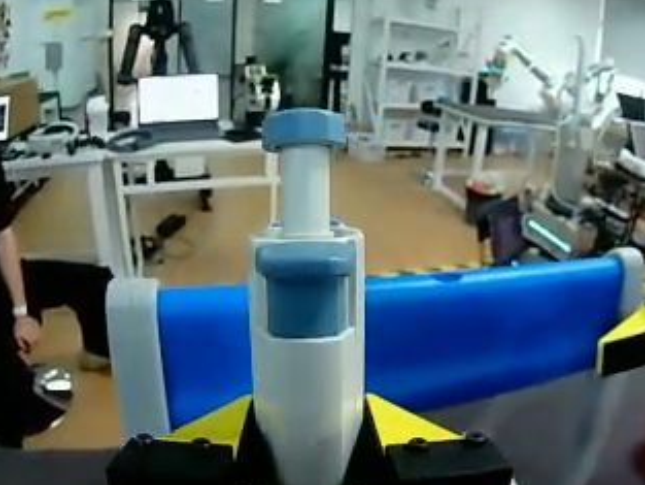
Operator: Are the camera and pixel column 376, row 34 separated by more than 6 m? Yes or no?
Robot: No.
Operator: What is the depth value of pixel column 487, row 230? Measure in metres. Just the number.
Robot: 1.49
Operator: Please report the distance between the lens and pixel column 19, row 174. Measure in metres. Just the number.
Robot: 1.29
Operator: Camera distance of pixel column 330, row 27? Measure in metres. Just the number.
Robot: 5.34
Operator: From this vantage point, how far off is pixel column 355, row 141? Measure in metres. Just the number.
Robot: 4.26
Operator: Need the farther of pixel column 73, row 151 and pixel column 155, row 126 from the camera.
Robot: pixel column 155, row 126
Operator: how far is it pixel column 487, row 230 to pixel column 73, row 151
Measure in metres. Just the number.
Robot: 1.53
